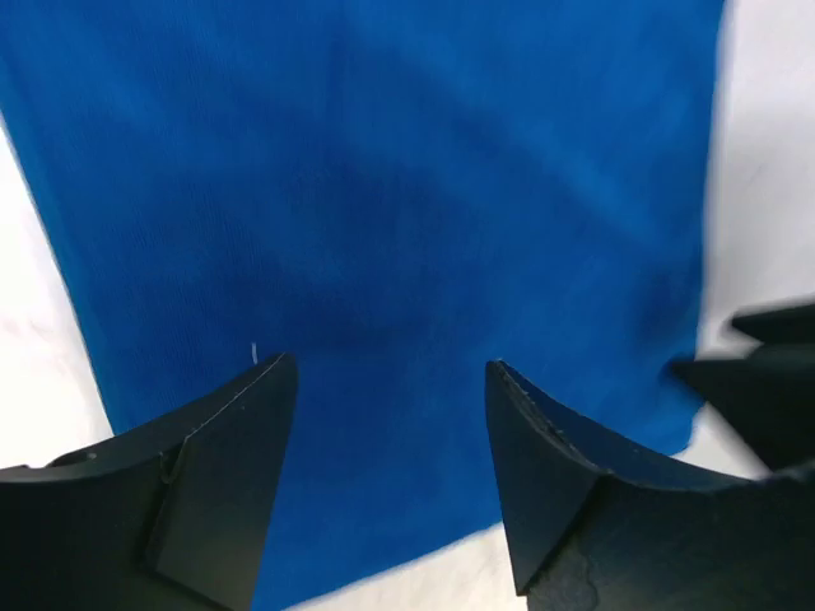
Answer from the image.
(1) lateral offset of the cloth seen at (400, 194) from the gripper fingers?
Solution: right: 0.2 centimeters
(2) find the forward offset of the cloth seen at (400, 194) from the fingertips along the approach axis
[A] 7.9 centimeters
[B] 3.8 centimeters
[C] 34.2 centimeters
[D] 16.5 centimeters
Solution: [A]
